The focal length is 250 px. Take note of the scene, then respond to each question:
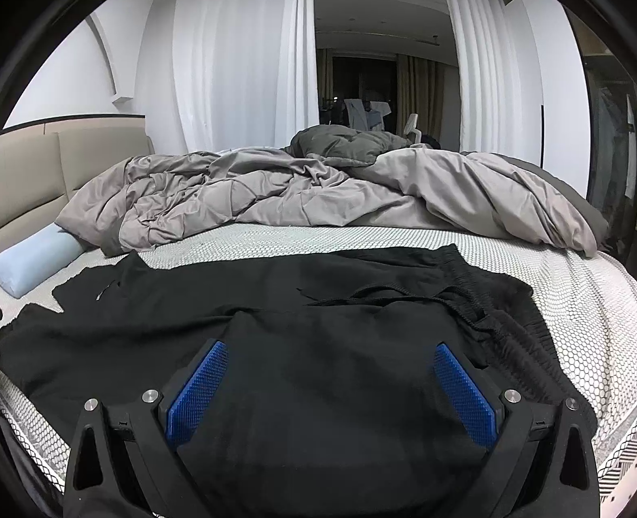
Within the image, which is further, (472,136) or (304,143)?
(472,136)

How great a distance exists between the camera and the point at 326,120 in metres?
3.15

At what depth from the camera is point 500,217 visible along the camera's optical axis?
44.1cm

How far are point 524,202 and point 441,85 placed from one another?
4210 millimetres

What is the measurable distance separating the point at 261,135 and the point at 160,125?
1.09 m

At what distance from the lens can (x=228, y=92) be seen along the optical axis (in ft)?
5.52

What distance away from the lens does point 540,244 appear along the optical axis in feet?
1.38

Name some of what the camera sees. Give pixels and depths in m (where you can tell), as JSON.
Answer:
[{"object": "pants", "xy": [320, 318]}, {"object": "crumpled grey duvet", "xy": [320, 197], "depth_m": 0.640}]

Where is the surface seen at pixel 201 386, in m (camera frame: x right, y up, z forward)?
(-0.046, -0.049, 0.080)

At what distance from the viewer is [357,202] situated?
60.2 cm

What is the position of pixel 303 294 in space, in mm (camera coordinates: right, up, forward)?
(-19, -44, 305)

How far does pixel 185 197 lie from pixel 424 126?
4.03m

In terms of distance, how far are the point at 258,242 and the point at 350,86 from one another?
3990 millimetres

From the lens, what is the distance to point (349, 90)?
3.35 meters

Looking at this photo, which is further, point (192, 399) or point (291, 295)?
point (291, 295)

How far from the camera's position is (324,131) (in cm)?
81.6

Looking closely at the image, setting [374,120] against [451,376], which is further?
[374,120]

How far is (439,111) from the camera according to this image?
3.28m
